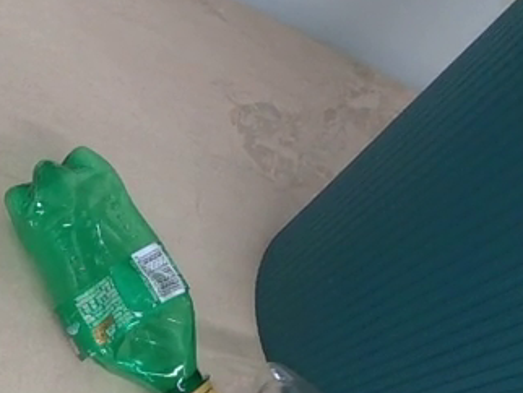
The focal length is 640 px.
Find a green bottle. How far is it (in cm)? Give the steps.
Pixel: (121, 299)
Edges: (60, 321), (174, 265)
Span in the image = sqrt((174 - 60)**2 + (321 - 265)**2) = 127 px
Actual span ~ 6.6 cm
Depth = focal length * actual span / span in the image = 640 * 6.6 / 127 = 33.3 cm
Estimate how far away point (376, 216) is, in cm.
32.3
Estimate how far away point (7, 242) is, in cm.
35.2
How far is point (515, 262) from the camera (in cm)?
24.8
